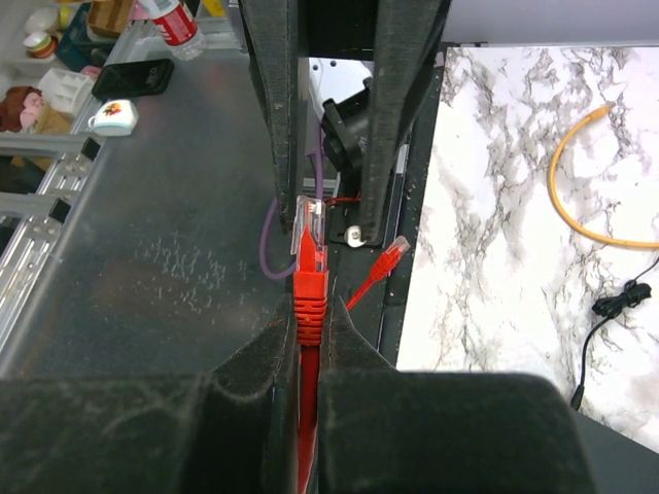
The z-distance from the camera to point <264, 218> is 54.7 centimeters.
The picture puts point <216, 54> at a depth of 70.6 centimeters.
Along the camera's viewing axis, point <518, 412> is 3.2 centimeters out.
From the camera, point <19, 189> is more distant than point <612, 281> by 26.3 centimeters.
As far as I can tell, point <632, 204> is 45.6 centimeters from the camera.
